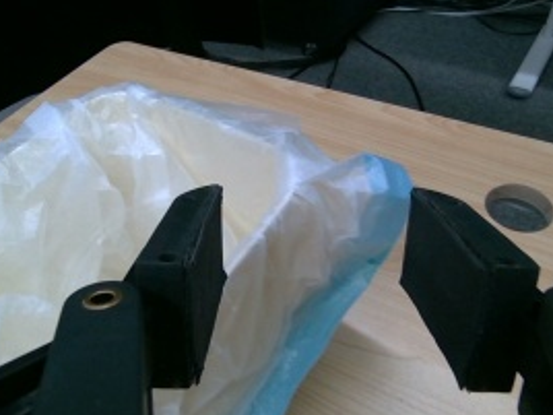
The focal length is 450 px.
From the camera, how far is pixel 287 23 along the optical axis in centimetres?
160.2

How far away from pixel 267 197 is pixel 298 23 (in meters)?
1.50

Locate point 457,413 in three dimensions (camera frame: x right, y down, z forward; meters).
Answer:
(0.105, 0.120, 0.264)

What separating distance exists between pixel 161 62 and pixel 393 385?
18.20 inches

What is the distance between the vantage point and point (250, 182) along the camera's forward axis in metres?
0.23

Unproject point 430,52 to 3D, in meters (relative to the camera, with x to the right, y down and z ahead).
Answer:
(0.565, -0.570, 1.627)

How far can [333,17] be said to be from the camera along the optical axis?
5.164 feet

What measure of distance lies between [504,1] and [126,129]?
1953 millimetres

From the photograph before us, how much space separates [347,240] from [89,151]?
15.8cm

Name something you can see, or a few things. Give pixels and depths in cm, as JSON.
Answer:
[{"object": "grey disc", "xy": [518, 205], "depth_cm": 35.6}]

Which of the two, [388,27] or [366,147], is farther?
[388,27]

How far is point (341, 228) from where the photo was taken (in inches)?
8.58

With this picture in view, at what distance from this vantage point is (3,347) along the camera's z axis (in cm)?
18.0

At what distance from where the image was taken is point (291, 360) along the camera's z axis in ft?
0.77

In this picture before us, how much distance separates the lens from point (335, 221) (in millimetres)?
215

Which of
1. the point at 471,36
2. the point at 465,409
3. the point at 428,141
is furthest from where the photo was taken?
the point at 471,36

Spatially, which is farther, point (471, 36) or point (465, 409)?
point (471, 36)

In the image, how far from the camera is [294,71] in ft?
5.34
